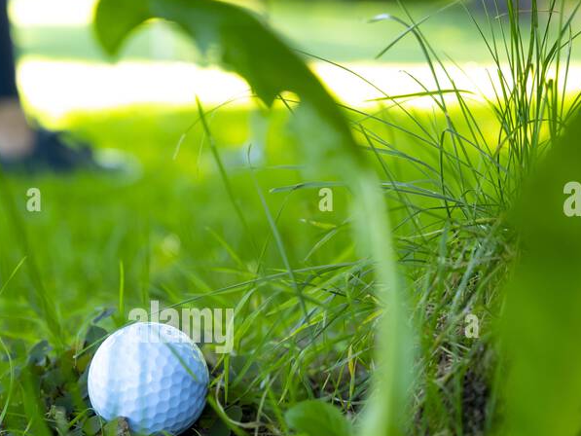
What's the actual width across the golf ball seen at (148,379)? 4.0 cm
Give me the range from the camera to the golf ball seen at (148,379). 55.8 cm
